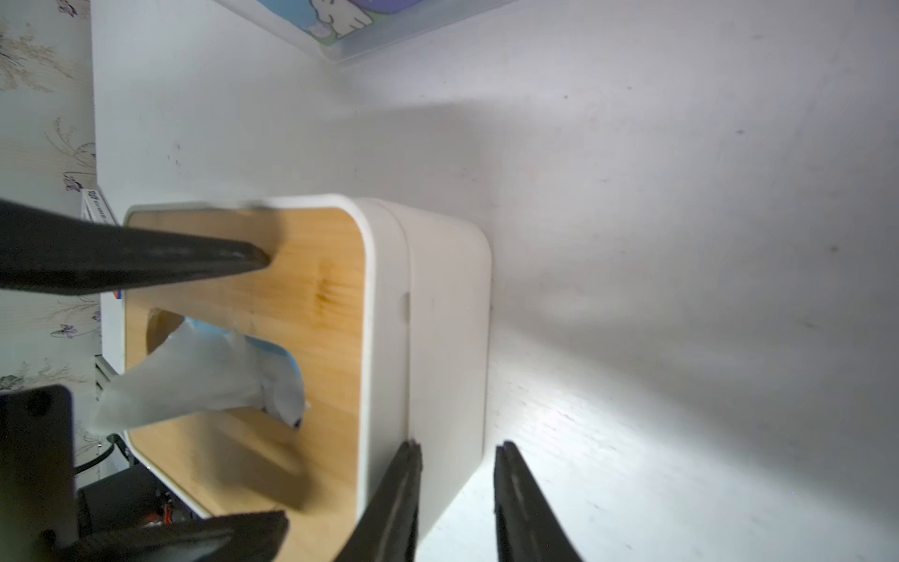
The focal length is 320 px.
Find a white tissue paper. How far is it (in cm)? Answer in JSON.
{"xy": [210, 369], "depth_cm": 12.3}
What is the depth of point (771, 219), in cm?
9.8
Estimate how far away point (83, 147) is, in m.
0.46
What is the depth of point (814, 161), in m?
0.09
